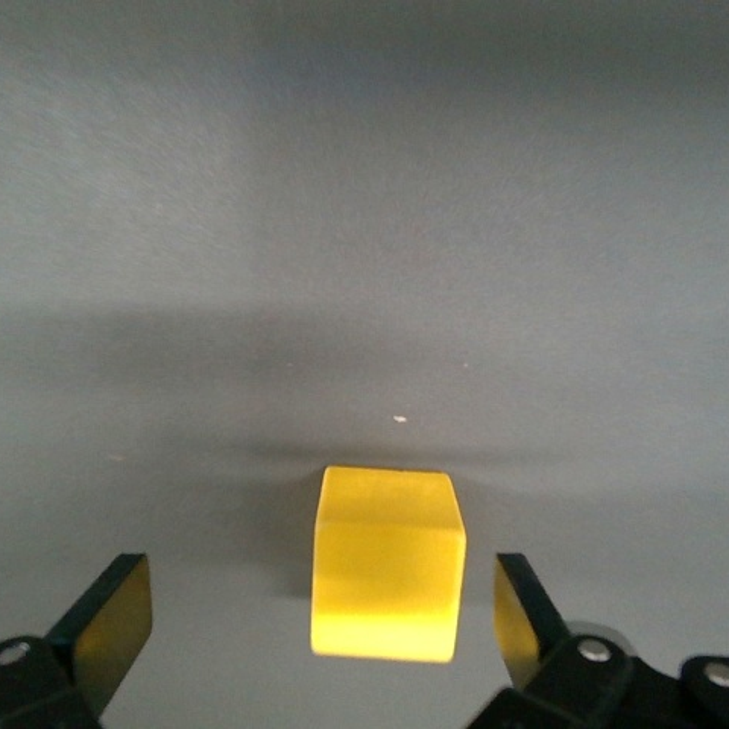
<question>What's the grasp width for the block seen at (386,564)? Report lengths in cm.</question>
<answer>around 5.2 centimetres</answer>
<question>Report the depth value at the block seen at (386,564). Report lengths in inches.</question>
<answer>around 7.8 inches</answer>
